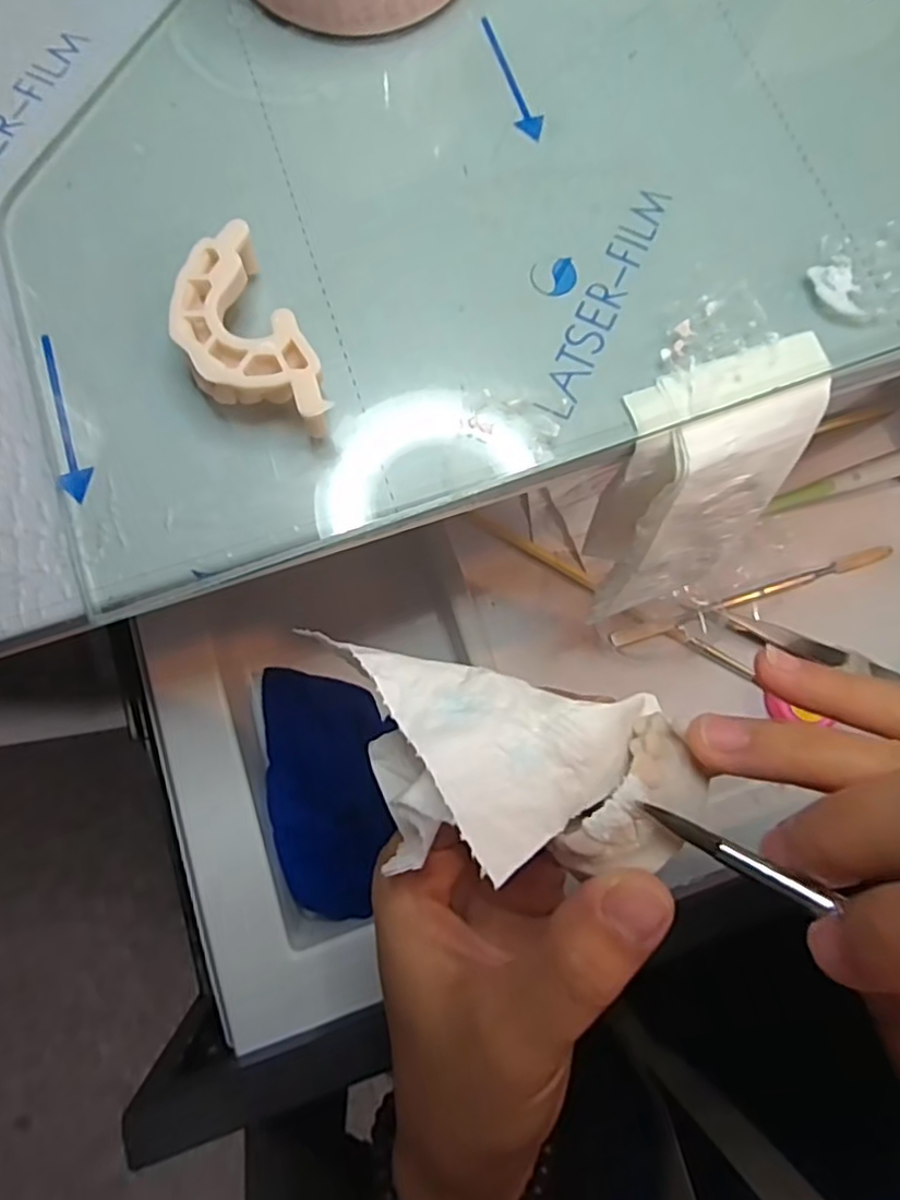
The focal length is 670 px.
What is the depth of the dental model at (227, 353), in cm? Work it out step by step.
Edges: (209, 237), (315, 438)
Real size ≈ 5.7 cm
Size in pixels = √((315 − 209)² + (438 − 237)²) = 227 px
Depth = focal length × real size / size in pixels = 670 × 5.7 / 227 = 16.8 cm
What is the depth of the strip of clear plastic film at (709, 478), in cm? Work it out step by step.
Edges: (775, 341), (602, 627)
Real size ≈ 11.0 cm
Size in pixels = √((775 − 602)² + (627 − 341)²) = 334 px
Depth = focal length × real size / size in pixels = 670 × 11.0 / 334 = 22.1 cm
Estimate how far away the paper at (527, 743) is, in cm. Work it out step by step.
Edges: (299, 633), (701, 810)
Real size ≈ 10.6 cm
Size in pixels = √((701 − 299)² + (810 − 633)²) = 439 px
Depth = focal length × real size / size in pixels = 670 × 10.6 / 439 = 16.2 cm
